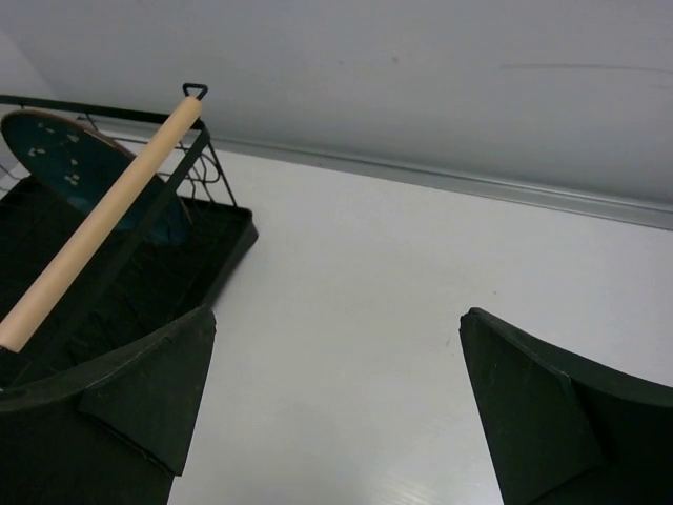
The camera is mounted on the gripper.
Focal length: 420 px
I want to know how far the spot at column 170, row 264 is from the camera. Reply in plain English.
The spot at column 170, row 264 sits 52.9 cm from the camera.
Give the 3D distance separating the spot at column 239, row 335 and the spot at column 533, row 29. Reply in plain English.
The distance of the spot at column 239, row 335 from the spot at column 533, row 29 is about 47.3 cm.
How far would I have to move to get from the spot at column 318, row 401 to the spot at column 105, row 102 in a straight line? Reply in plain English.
As the crow flies, the spot at column 318, row 401 to the spot at column 105, row 102 is 76.8 cm.
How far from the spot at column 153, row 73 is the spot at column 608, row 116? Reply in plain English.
The spot at column 153, row 73 lies at a distance from the spot at column 608, row 116 of about 70.3 cm.
